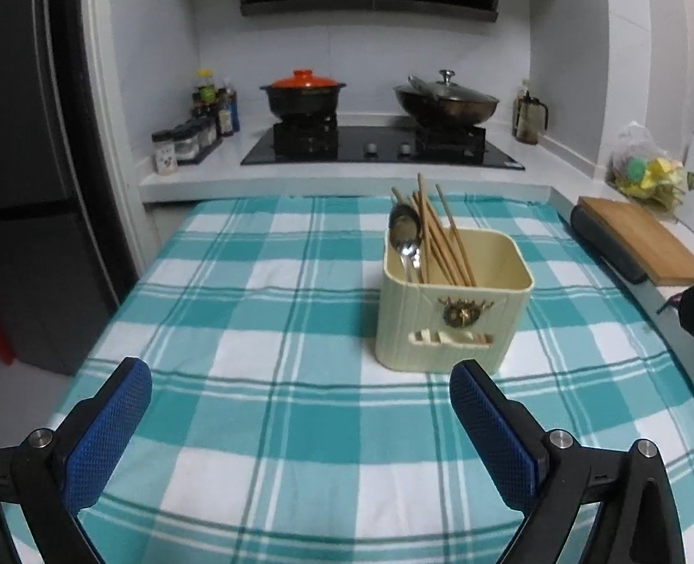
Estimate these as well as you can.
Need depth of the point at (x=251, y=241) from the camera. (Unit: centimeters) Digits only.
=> 63.8
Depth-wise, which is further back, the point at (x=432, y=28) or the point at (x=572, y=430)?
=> point at (x=432, y=28)
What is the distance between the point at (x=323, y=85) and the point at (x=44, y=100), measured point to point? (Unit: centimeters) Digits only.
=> 73.8
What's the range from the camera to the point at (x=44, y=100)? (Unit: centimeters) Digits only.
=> 53.6
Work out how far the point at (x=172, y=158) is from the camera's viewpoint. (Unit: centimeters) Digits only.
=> 78.3
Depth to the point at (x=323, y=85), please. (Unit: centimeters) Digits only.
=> 86.6
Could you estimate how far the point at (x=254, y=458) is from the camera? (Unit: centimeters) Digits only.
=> 30.7
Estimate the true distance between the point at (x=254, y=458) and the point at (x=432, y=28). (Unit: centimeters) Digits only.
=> 133.4
